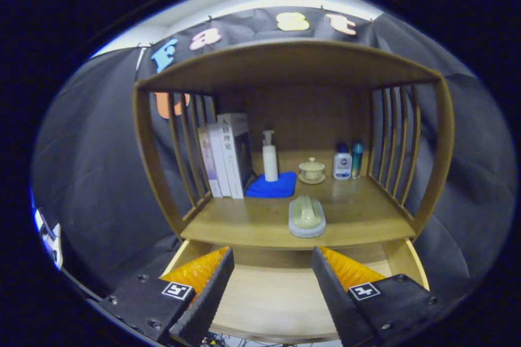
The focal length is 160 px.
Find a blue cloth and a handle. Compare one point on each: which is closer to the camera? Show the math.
Blue cloth: pixel (272, 186), depth ≈ 48.2 cm
Handle: pixel (306, 218), depth ≈ 29.9 cm
Depths: 29.9 < 48.2
Closer to the camera: handle
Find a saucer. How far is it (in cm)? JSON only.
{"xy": [311, 170], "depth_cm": 48.1}
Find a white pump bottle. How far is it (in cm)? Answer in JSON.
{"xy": [269, 156], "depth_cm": 50.9}
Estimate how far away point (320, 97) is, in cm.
43.7
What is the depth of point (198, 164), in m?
0.41
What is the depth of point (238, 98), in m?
0.46
